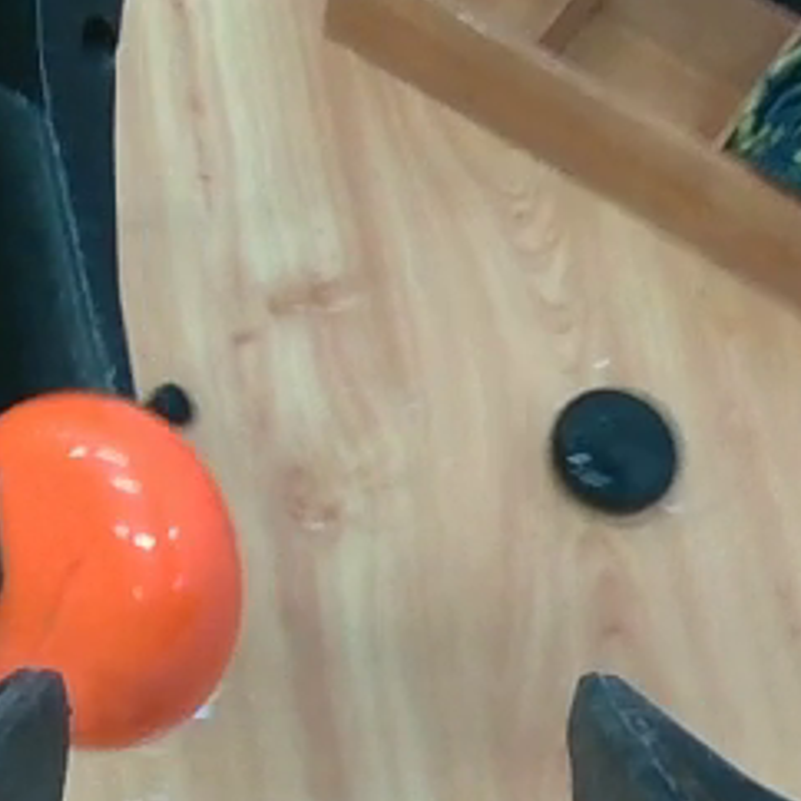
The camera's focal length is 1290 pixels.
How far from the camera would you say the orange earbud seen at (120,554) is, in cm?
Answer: 16 centimetres
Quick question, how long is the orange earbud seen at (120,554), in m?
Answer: 0.05 metres
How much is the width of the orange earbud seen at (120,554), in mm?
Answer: 32 millimetres
